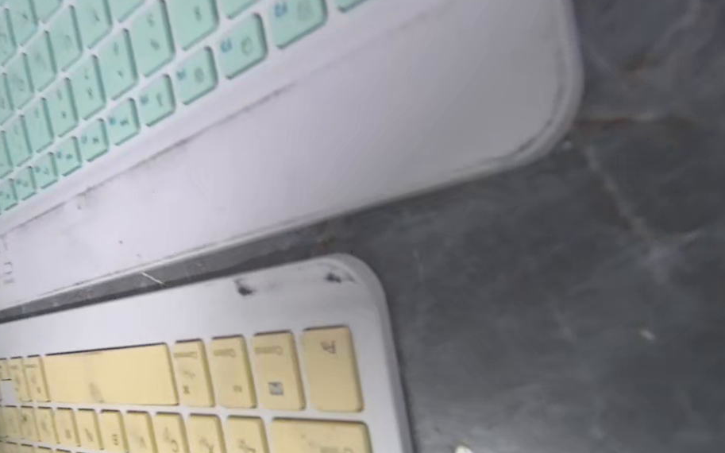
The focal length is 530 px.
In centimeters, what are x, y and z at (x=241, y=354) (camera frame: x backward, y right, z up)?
(-13.4, -3.2, -3.1)

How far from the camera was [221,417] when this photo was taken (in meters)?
0.14

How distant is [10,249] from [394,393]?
175 mm

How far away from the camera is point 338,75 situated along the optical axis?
0.11 m

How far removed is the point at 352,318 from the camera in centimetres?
11.6

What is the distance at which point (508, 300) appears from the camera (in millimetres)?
103

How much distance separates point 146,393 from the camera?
6.20 inches

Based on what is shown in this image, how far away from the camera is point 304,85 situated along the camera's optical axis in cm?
11.9

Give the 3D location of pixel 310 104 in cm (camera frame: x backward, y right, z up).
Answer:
(-11.8, -1.2, 2.4)

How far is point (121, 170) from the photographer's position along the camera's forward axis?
6.10 inches

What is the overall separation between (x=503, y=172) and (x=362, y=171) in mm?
27

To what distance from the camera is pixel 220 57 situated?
0.427 ft

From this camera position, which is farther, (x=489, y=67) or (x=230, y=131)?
(x=230, y=131)

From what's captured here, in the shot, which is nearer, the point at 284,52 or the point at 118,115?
the point at 284,52

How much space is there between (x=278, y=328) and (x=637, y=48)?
0.09m

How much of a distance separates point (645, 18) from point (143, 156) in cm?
11.9

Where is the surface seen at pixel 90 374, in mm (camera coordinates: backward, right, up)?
(-174, -98, -49)

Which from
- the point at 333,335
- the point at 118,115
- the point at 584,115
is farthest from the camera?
the point at 118,115

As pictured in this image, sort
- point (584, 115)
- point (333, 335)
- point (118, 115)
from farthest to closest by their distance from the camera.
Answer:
point (118, 115) > point (333, 335) > point (584, 115)

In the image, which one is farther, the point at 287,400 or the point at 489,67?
the point at 287,400

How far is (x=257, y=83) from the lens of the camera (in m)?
0.12

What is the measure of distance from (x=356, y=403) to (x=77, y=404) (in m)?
0.13

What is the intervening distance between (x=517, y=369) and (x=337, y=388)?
0.128 ft
